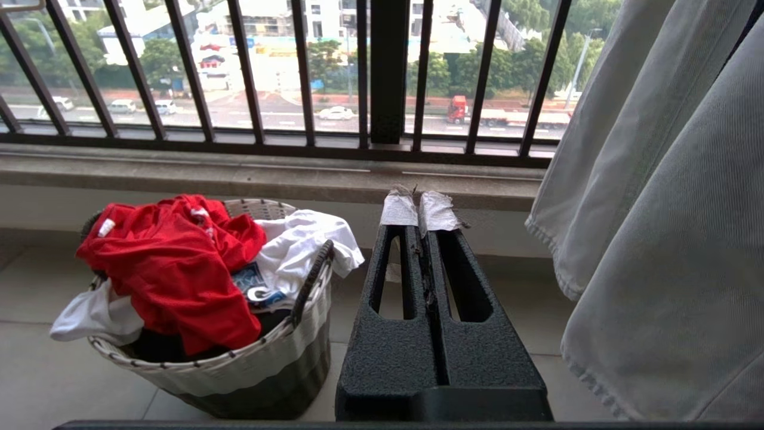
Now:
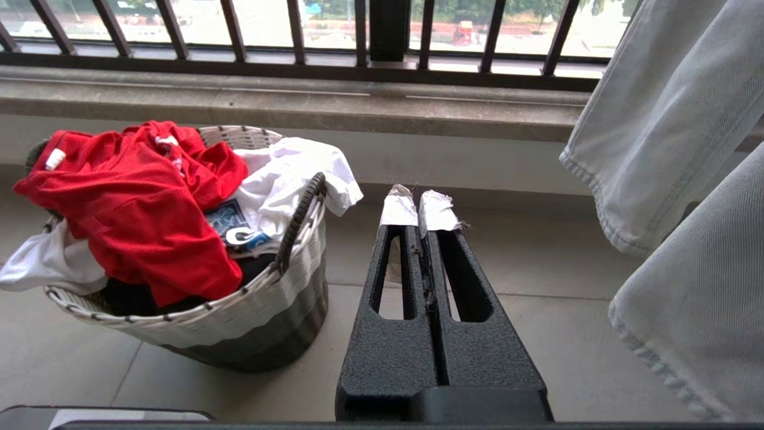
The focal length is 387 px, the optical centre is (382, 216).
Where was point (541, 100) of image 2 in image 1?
[519, 175]
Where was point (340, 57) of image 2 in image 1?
[345, 139]
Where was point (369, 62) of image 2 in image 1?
[370, 144]
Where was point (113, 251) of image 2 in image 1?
[154, 305]
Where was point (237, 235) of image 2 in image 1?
[257, 293]
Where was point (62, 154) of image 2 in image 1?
[112, 223]
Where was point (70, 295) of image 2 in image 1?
[110, 345]
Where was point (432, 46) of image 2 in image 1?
[424, 131]
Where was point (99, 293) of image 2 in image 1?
[131, 344]
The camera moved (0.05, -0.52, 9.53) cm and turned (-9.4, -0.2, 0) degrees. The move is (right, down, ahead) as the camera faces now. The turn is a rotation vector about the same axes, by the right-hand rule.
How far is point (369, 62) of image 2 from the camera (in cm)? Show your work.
In image 1: (370, 144)
Lens distortion: small
Without the rotation = (370, 144) rotated by (9.4, 0.2, 0) degrees = (371, 76)
Parallax in y = 76 − 62 = 14 px
Pixels from centre = 76 − 216 = -140 px
Depth = (focal length × move down − pixels from centre × move ahead) ÷ parallax = (387 × (-0.52) − (-140) × 9.53) ÷ 14 = (-201.24 − (-1334.2)) ÷ 14 = 1132.96 ÷ 14 = 80.9 cm
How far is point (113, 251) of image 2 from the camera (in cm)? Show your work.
In image 1: (154, 305)
Lens distortion: small
Without the rotation = (154, 305) rotated by (9.4, 0.2, 0) degrees = (161, 240)
Parallax in x = 161 − 113 = 48 px
Pixels from centre = 161 − 382 = -221 px
Depth = (focal length × move right − pixels from centre × move ahead) ÷ parallax = (387 × 0.05 − (-221) × 9.53) ÷ 48 = (19.35 − (-2106.13)) ÷ 48 = 2125.48 ÷ 48 = 44.3 cm
